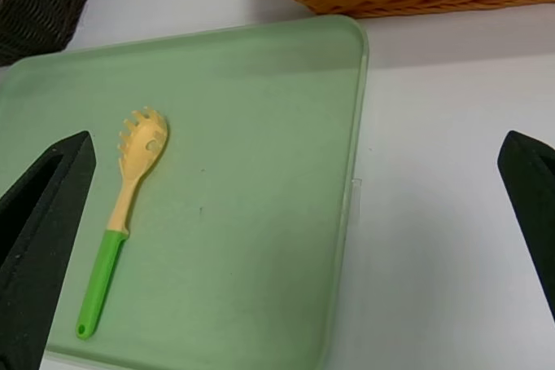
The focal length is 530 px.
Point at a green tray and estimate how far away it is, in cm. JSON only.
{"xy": [225, 284], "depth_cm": 34.1}
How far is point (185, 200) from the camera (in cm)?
38.5
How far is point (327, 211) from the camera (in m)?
0.336
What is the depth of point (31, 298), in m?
0.092
